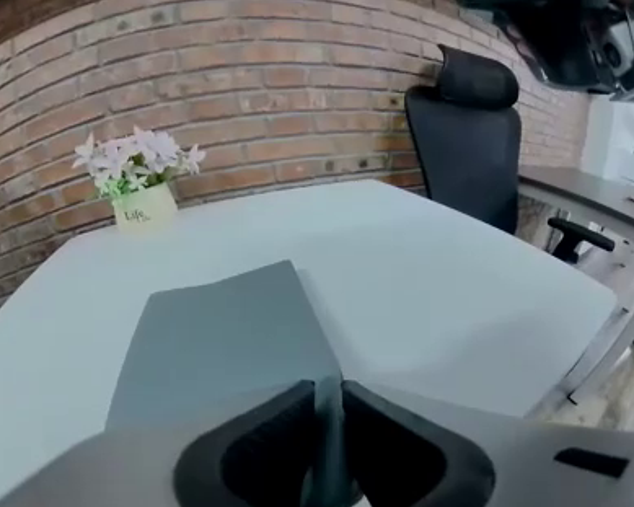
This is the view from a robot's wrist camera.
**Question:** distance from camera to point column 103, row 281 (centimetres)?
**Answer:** 28.3

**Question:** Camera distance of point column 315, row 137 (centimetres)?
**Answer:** 63.4

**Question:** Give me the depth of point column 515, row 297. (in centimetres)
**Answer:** 21.1

